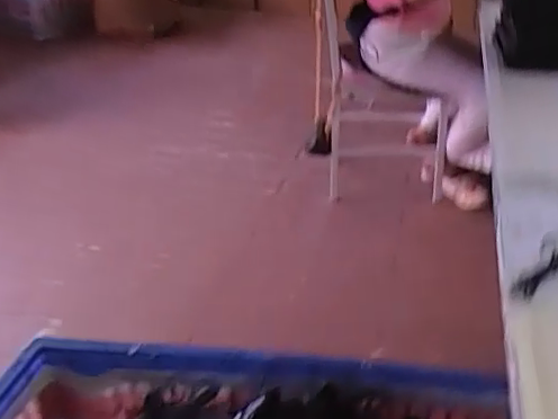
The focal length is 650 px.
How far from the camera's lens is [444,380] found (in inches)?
36.73

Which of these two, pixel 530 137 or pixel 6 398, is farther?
pixel 530 137

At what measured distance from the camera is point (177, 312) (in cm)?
207.7

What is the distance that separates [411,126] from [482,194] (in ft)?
1.165

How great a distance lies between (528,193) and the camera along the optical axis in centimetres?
76.1

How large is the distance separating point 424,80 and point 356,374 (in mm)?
1208

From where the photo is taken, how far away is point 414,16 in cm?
182.1

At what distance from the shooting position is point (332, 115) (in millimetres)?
2115

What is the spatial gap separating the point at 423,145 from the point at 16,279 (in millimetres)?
1300

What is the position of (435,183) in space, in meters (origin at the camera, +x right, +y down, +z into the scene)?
(0.526, -0.086, 2.127)

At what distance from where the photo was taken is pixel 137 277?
210.2cm

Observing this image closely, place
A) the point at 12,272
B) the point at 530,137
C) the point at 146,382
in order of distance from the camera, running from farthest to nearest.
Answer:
1. the point at 12,272
2. the point at 530,137
3. the point at 146,382

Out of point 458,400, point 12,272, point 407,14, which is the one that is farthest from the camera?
point 12,272

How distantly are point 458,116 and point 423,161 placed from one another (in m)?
0.226

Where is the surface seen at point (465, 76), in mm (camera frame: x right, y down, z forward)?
(567, -406, 1902)

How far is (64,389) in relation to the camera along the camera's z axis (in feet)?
3.469

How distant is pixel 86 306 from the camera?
2017 millimetres

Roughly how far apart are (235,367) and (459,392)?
12.77 inches

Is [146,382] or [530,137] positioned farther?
[530,137]

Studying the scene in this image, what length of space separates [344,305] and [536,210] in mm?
1406

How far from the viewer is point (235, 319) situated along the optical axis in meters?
2.087

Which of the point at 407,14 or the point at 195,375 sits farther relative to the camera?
the point at 407,14

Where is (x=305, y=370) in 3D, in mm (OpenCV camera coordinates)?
(44, 232, 983)
